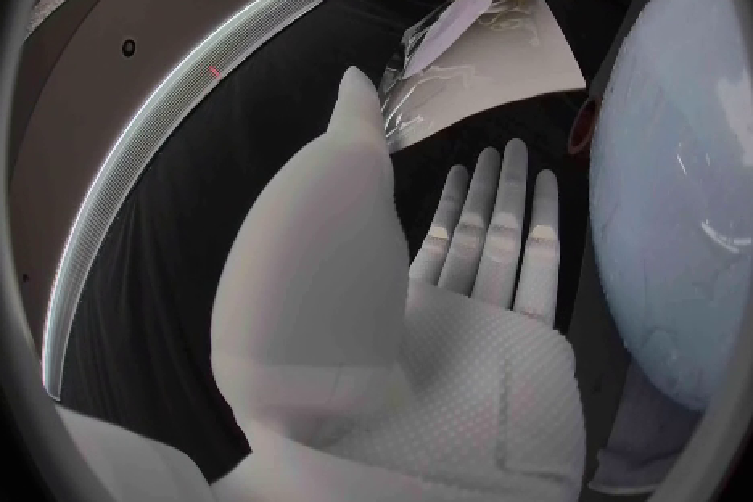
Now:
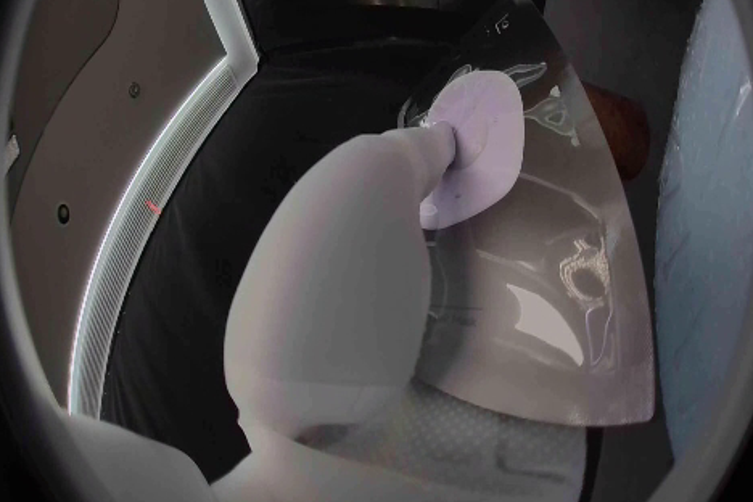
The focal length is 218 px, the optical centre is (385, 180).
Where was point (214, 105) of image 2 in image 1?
[292, 7]
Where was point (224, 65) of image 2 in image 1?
out of view
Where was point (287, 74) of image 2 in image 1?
[365, 6]
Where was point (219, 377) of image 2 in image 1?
[237, 228]
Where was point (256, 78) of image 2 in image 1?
out of view
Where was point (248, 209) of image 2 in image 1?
[303, 104]
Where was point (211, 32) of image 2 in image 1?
out of view
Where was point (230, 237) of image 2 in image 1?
[282, 120]
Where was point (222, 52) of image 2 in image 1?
out of view
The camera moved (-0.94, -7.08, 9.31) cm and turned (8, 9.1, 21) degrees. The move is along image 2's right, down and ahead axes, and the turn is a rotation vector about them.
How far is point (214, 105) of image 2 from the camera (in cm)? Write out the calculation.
Match in image 1: (292, 7)
Lens distortion: too large to triangulate
Depth ≈ 108.6 cm
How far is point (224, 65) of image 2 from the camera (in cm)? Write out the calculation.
Match in image 1: out of view, so can't triangulate
Depth ≈ 109.8 cm
